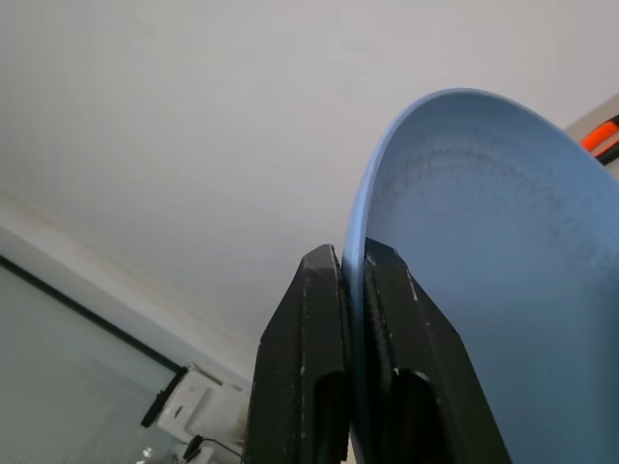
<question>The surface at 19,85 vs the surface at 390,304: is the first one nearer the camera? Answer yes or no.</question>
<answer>No</answer>
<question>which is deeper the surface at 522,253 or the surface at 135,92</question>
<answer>surface at 135,92</answer>
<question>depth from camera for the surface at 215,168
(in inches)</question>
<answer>33.7</answer>
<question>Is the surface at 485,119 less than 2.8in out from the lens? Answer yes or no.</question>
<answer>No</answer>
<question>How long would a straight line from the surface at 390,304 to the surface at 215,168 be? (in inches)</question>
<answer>32.7</answer>
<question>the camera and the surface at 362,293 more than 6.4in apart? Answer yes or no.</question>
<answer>No</answer>
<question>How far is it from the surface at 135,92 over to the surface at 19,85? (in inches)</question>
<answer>13.1</answer>
